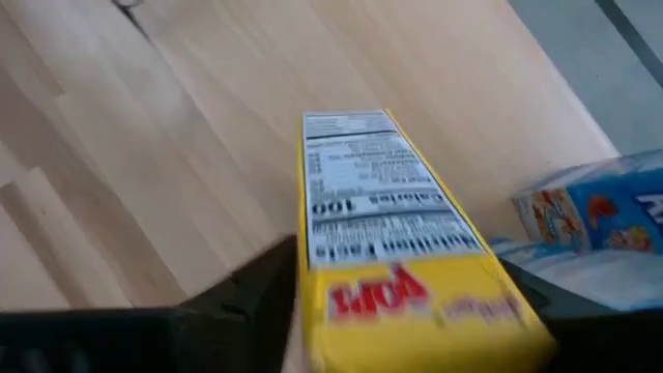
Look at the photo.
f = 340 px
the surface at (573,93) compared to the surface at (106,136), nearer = the surface at (573,93)
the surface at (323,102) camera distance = 19.1 centimetres
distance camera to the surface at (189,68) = 18.6 centimetres
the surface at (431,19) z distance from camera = 20.2 centimetres
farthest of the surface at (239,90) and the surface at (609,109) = the surface at (609,109)
